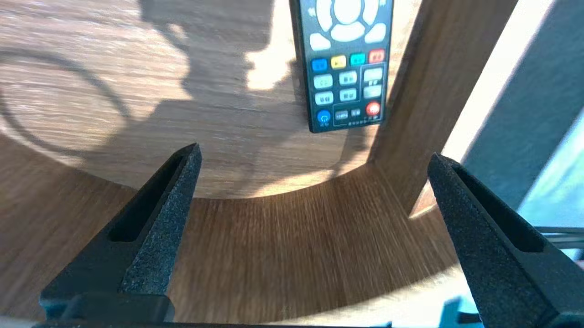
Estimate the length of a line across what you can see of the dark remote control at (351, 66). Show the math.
True size ≈ 5.2 cm
Edges: (301, 66), (388, 66)
Size in the image = 388 - 301 = 87 px
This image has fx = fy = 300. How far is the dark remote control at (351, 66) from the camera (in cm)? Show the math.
Depth = focal length * true size / size in the image = 300 * 5.2 / 87 = 17.9 cm
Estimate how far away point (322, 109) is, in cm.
18.7
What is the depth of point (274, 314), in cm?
15.6
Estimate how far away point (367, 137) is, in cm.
21.3
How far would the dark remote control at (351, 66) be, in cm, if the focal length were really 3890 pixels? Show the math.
Depth = focal length * true size / size in the image = 3890 * 5.2 / 87 = 232.5 cm
